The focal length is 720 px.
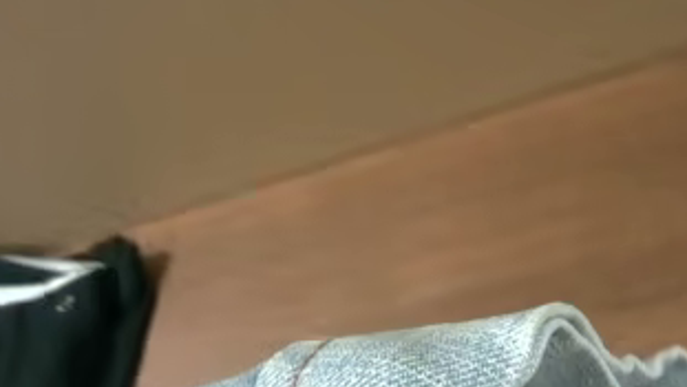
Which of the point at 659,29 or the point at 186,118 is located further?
the point at 186,118

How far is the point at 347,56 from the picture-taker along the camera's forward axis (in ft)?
1.960

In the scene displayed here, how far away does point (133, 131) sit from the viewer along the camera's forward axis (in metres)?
0.668

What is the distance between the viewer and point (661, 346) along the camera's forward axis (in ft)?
1.584

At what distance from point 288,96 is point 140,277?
0.246 m

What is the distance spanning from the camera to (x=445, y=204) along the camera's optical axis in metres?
0.642

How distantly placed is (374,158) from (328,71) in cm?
13.0

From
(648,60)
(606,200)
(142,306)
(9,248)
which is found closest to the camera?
(606,200)

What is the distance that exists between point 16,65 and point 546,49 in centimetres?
42.6

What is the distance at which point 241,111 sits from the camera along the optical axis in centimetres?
65.2

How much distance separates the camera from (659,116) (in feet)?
1.936

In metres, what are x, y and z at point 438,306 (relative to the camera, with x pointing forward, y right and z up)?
(0.588, 0.079, -0.093)

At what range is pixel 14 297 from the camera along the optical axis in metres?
0.766

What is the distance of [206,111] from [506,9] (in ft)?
0.901

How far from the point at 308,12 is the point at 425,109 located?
6.08 inches

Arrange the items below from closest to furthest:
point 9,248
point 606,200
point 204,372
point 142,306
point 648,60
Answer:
point 606,200, point 648,60, point 204,372, point 142,306, point 9,248

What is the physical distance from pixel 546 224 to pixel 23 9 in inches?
16.84

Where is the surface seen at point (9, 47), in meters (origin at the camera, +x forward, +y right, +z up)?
(0.583, -0.248, 0.111)

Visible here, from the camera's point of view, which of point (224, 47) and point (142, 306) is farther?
point (142, 306)

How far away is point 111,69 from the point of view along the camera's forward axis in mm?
604

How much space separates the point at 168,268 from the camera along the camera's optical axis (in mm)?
757

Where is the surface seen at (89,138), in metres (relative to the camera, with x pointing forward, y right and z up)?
(0.675, -0.220, 0.050)

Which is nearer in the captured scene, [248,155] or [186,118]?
[186,118]
